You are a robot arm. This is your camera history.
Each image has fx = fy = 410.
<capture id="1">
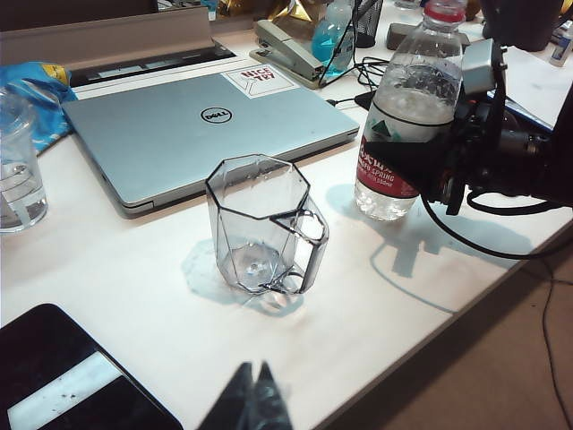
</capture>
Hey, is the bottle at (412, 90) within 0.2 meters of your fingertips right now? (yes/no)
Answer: no
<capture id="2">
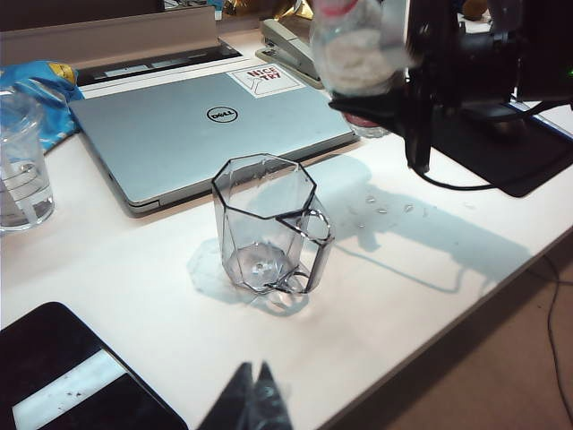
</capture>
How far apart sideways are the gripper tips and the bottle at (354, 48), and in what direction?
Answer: Estimate: 0.053 meters to the right.
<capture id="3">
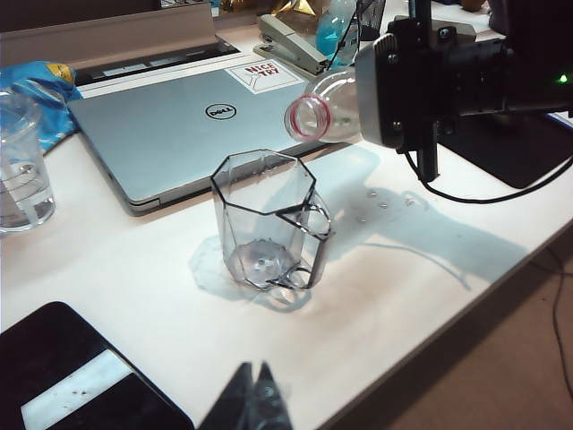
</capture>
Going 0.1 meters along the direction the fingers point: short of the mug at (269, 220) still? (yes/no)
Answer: yes
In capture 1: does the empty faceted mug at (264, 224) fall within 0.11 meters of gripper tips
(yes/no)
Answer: no
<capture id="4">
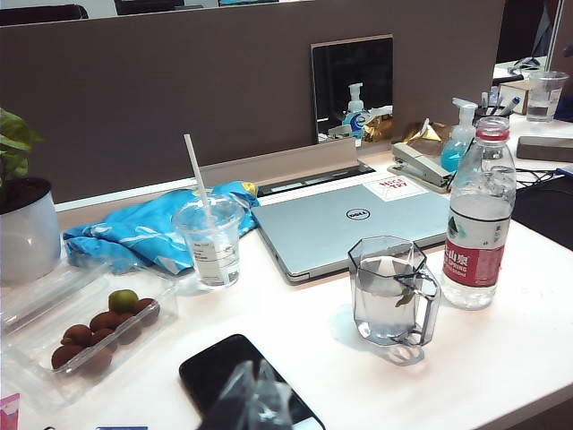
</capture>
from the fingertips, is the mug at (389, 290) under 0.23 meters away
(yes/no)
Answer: no
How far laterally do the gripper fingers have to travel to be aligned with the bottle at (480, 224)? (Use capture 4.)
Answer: Best guess: 0.207 meters to the right.
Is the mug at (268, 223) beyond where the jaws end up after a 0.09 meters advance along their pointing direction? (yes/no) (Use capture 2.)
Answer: yes
